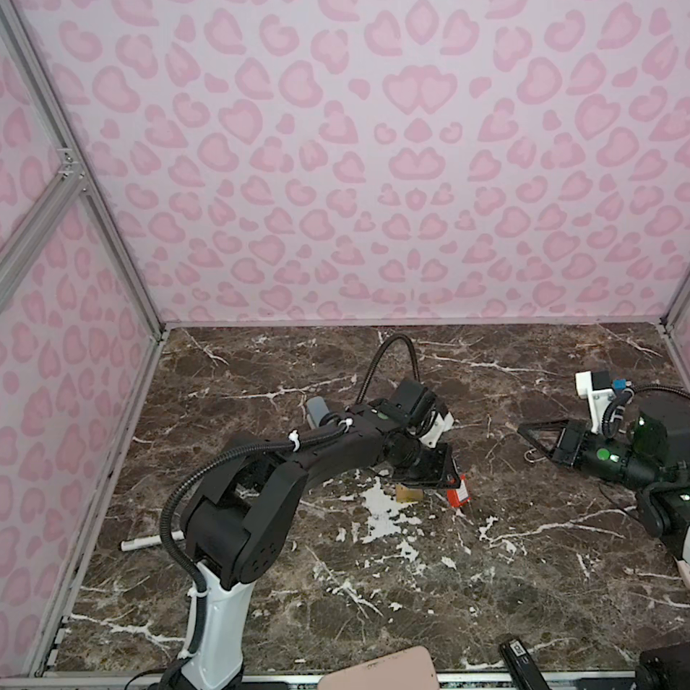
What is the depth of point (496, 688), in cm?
77.7
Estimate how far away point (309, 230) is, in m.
1.083
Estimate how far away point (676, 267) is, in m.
1.156
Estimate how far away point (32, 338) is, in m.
0.866
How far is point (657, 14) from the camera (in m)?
0.809
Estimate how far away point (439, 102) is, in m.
0.903
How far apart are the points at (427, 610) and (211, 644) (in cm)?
36.0
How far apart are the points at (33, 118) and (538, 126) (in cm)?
83.0
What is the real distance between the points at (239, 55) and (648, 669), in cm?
104.1
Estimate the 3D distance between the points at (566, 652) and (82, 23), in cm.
118.0
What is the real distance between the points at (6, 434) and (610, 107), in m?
1.089
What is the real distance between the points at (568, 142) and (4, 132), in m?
0.900
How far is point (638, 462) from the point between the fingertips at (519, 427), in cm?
16.9
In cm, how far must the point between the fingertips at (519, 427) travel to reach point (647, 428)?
19.0
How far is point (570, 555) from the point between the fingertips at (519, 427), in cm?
27.0
